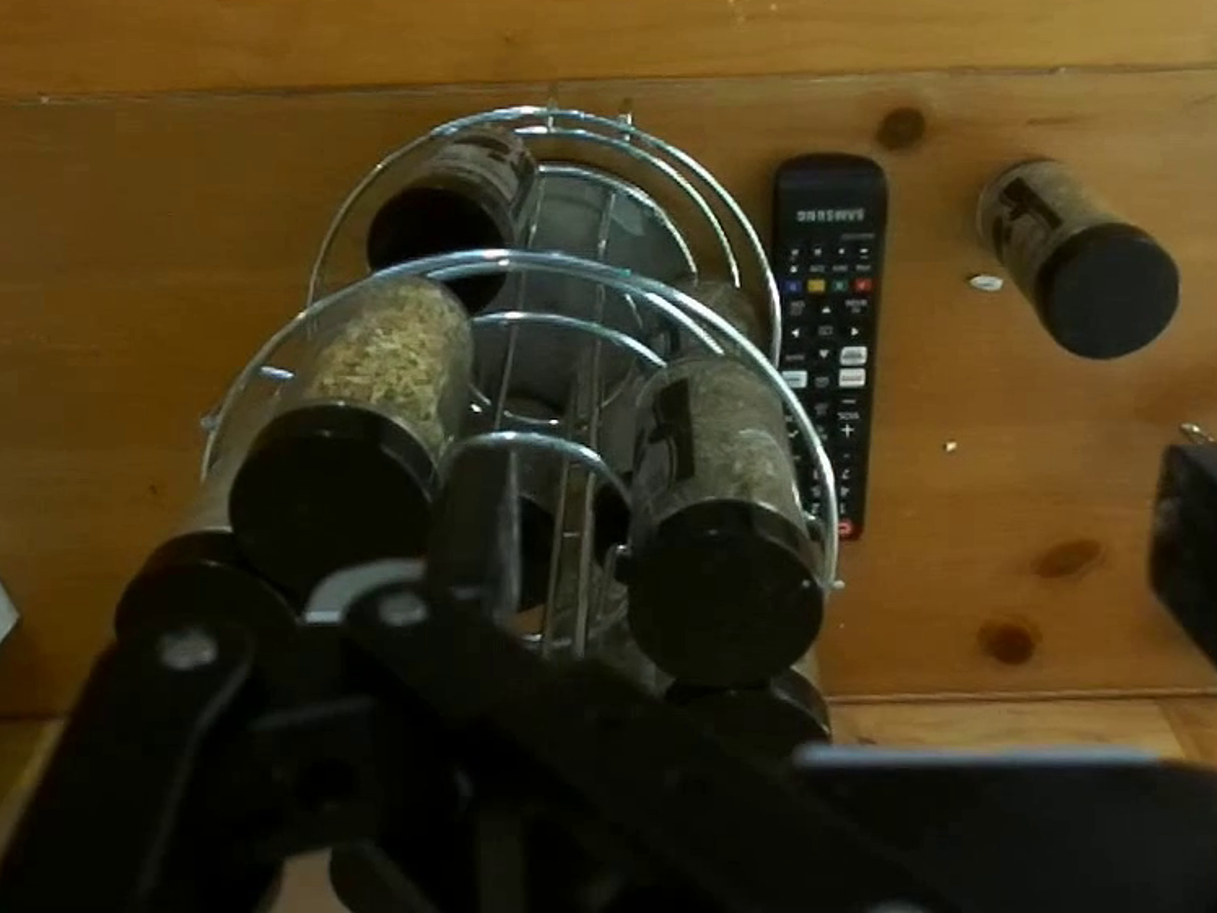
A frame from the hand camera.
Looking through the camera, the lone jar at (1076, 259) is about 38 cm away.
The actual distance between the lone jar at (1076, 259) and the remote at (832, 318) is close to 10 cm.
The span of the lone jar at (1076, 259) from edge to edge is 4 cm.
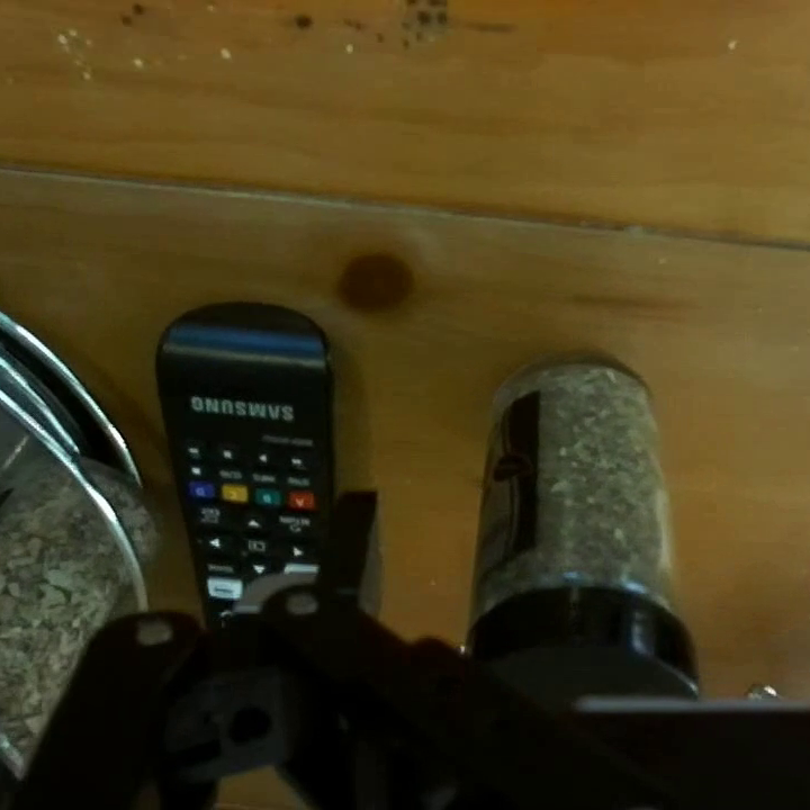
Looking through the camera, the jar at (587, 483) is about 17 cm away.
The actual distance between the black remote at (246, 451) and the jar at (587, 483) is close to 9 cm.
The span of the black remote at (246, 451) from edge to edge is 4 cm.
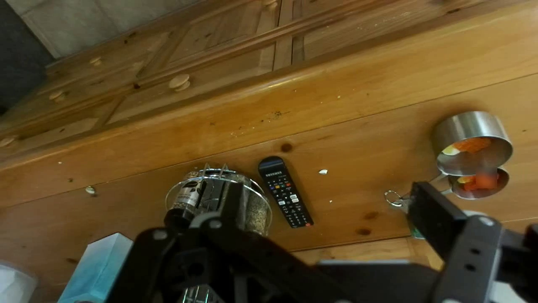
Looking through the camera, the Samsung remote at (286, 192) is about 49 cm away.
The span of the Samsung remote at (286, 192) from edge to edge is 4 cm.
